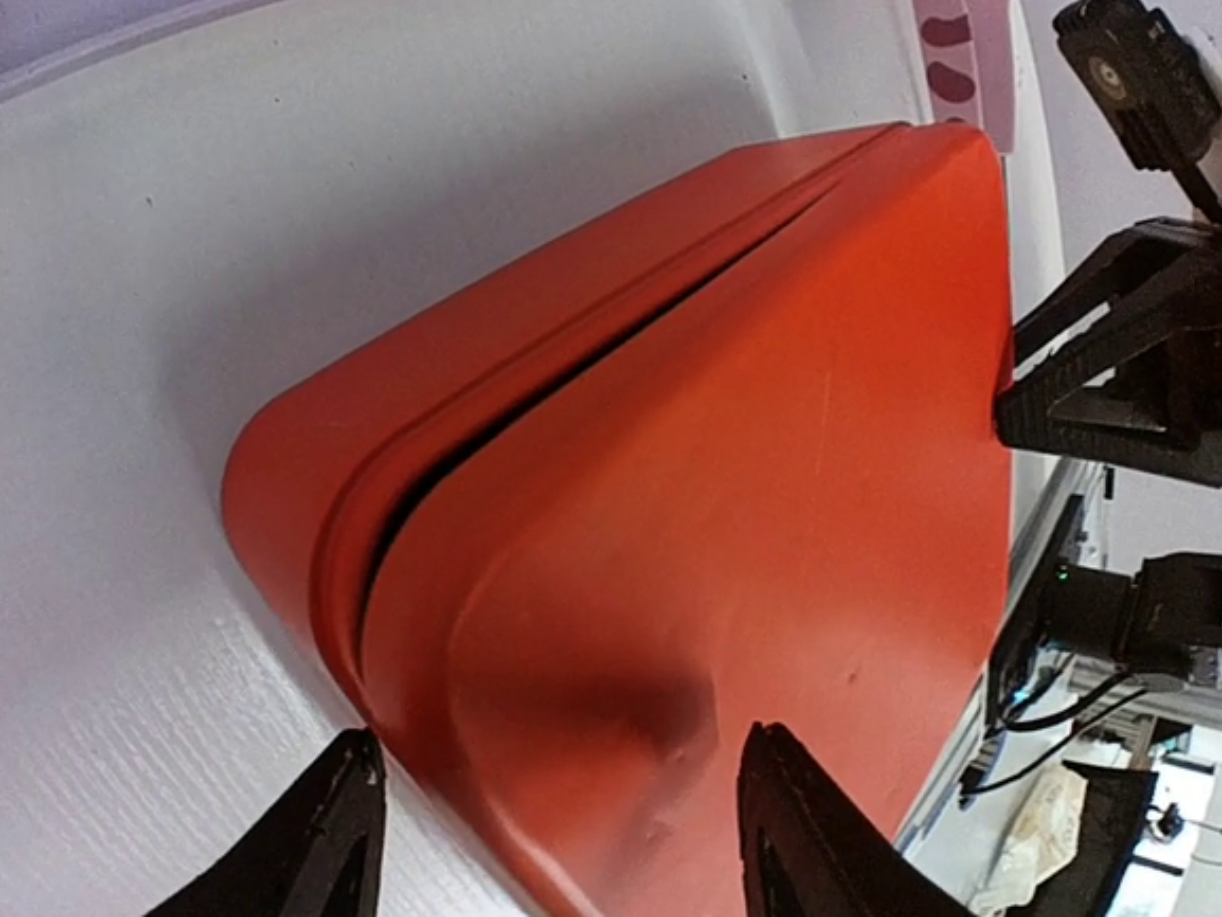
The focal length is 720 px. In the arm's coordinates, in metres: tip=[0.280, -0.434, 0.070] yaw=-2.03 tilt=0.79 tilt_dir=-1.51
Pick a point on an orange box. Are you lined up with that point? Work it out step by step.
Orange box: pixel (661, 492)
Spot straight below the gripper: (562, 768)
Offset right in the image: about 0.006 m
Offset up in the image: about 0.042 m
Image right, in the arm's axes = (cos(yaw), sin(yaw)) = (cos(-2.03), sin(-2.03)) = (-0.443, -0.896)
Image up, in the arm's axes = (-sin(yaw), cos(yaw)) = (0.896, -0.443)
Move = offset right * image right + offset up * image up = 0.006 * (-0.443, -0.896) + 0.042 * (0.896, -0.443) = (0.035, -0.024) m
New position = tip + move = (0.280, -0.434) + (0.035, -0.024) = (0.315, -0.458) m
Distance to move = sqrt(0.035^2 + (-0.024)^2) = 0.042 m
Lined up (within 0.02 m)? 0.042 >= 0.02, so no
